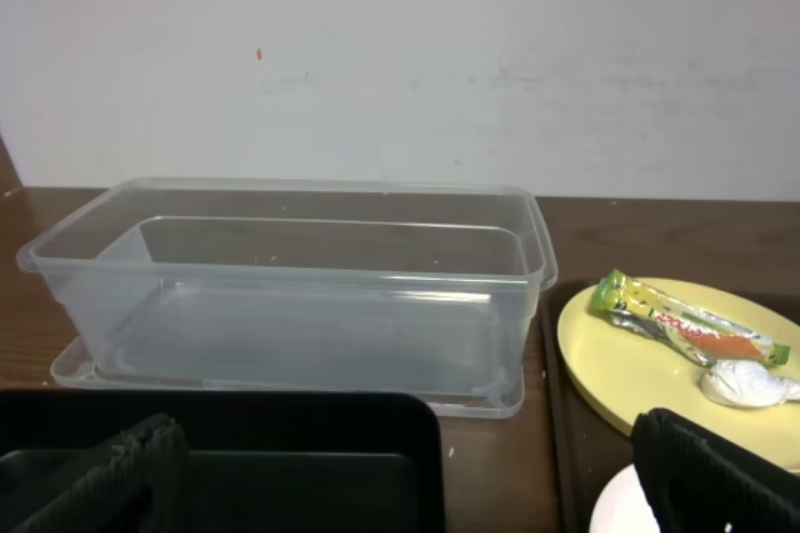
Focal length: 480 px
**Question:** As the wrist camera sees it, which direction, right or left, takes the gripper away from contact with the green-and-orange snack wrapper?
**Answer:** left

**Question:** With the camera's rightward direction counted as positive, is the sideways correction the gripper needs to line up with the green-and-orange snack wrapper positive or negative?
**Answer:** positive

